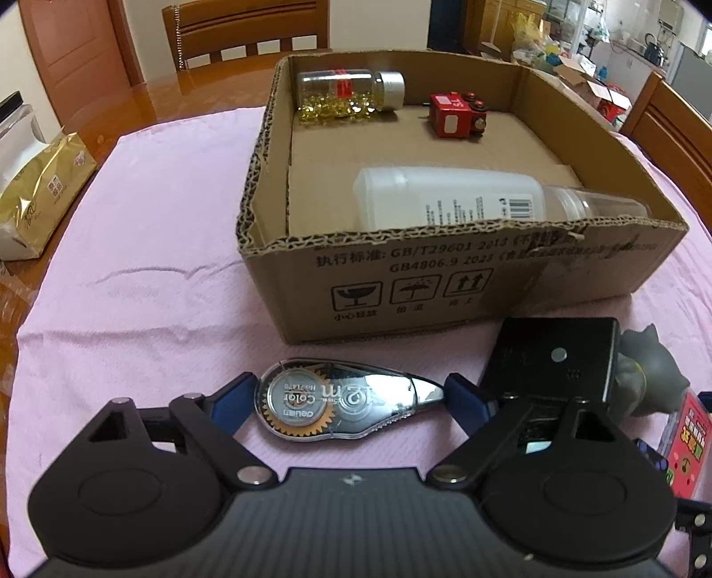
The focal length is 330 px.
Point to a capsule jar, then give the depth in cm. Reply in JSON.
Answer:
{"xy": [352, 94], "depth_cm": 23.9}

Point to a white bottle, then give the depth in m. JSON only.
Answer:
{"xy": [467, 200], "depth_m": 0.120}

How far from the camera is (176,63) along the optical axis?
528mm

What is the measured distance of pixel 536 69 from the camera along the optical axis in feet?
7.506

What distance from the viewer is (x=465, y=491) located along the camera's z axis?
5.4cm

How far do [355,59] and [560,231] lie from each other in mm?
243

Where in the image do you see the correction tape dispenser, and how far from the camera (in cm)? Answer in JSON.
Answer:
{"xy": [345, 403], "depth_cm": 13.1}

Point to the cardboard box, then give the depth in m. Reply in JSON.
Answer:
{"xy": [490, 285], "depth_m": 0.138}

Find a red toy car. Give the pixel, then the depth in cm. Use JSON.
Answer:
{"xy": [456, 116], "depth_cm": 23.3}

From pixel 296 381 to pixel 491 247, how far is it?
0.094 metres

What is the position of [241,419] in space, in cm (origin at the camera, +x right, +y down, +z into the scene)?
(-4.4, 4.8, 12.1)

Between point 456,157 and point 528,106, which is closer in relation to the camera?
point 456,157

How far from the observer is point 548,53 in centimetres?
215.7

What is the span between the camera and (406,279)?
0.412 ft

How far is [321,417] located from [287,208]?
0.410 ft

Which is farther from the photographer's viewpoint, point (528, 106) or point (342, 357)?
point (528, 106)

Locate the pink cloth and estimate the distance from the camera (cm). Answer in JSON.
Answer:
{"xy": [147, 249], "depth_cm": 20.0}

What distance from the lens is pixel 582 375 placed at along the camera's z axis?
115 millimetres

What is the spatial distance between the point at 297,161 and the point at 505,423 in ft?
0.709

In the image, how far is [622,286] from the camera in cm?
16.2

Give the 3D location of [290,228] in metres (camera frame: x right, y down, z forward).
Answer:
(-0.036, -0.041, 0.189)

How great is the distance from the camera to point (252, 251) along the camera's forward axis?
10.2 cm

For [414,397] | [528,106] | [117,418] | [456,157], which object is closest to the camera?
[117,418]
